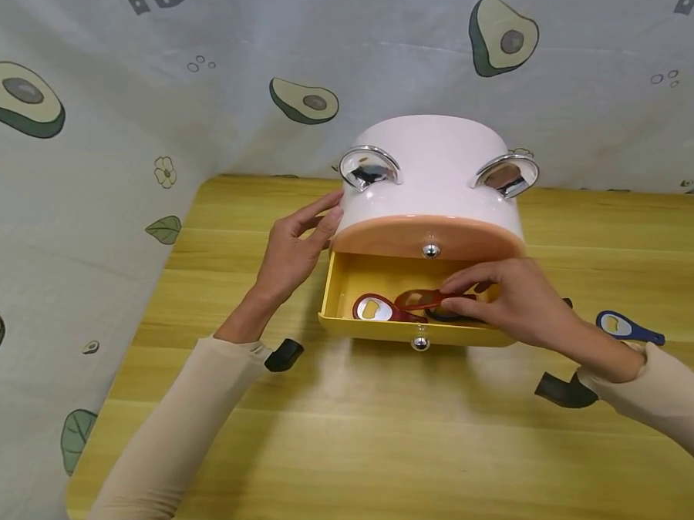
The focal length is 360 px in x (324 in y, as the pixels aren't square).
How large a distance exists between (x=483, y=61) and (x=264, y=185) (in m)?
0.439

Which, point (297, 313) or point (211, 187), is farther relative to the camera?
point (211, 187)

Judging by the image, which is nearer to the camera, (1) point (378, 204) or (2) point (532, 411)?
(1) point (378, 204)

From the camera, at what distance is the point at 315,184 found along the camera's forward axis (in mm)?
695

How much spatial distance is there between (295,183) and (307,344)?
340 millimetres

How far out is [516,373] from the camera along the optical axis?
49.8 centimetres

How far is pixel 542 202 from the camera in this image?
0.627 metres

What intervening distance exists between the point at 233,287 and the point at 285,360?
213mm

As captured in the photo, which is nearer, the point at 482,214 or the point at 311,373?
the point at 482,214

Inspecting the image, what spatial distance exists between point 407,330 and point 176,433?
24.6 centimetres

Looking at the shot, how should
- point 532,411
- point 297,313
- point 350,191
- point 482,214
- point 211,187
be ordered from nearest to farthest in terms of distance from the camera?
point 482,214 → point 350,191 → point 532,411 → point 297,313 → point 211,187

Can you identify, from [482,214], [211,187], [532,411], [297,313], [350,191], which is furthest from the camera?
[211,187]

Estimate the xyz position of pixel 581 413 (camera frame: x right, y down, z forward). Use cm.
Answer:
(31.1, 22.7, 45.3)

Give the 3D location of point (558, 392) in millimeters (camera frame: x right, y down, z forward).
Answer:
(201, 140, 325)

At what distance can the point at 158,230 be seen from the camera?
0.614 metres

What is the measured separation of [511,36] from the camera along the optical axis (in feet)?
1.298

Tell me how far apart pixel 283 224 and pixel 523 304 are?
0.262 m

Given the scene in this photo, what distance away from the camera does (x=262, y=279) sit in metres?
0.390

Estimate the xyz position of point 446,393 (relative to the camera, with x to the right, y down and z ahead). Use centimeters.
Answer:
(13.7, 20.5, 48.9)

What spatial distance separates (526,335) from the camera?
308 millimetres

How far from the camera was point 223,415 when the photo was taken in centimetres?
37.4

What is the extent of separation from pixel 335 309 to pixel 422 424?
20.1 centimetres

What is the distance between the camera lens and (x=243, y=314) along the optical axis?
37.9 cm
